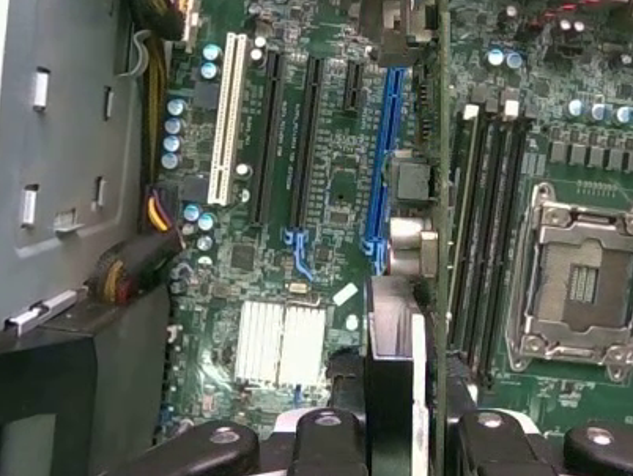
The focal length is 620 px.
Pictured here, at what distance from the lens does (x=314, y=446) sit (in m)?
0.101

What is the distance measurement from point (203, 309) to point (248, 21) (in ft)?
0.496

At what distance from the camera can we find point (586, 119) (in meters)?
0.314

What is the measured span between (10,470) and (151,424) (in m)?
0.110

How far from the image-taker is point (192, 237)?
328 millimetres

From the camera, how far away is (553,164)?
318 mm

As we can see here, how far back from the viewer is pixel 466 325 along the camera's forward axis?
0.329 meters

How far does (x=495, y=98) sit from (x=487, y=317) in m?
0.116

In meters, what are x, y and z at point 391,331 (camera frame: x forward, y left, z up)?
(0.125, -0.015, -0.019)

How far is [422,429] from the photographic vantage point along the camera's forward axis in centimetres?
11.7

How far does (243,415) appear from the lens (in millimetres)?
340

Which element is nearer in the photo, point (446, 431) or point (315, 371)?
point (446, 431)

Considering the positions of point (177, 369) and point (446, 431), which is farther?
point (177, 369)

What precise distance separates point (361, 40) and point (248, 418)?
0.208 metres

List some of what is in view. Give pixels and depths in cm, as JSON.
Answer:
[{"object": "gpu", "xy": [394, 393], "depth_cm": 11.6}, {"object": "motherboard", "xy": [333, 204], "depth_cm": 32.4}]

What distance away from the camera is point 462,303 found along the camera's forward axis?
12.91 inches

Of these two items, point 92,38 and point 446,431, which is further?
point 92,38

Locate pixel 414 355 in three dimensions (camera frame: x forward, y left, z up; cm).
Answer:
(11.8, -1.9, -2.2)
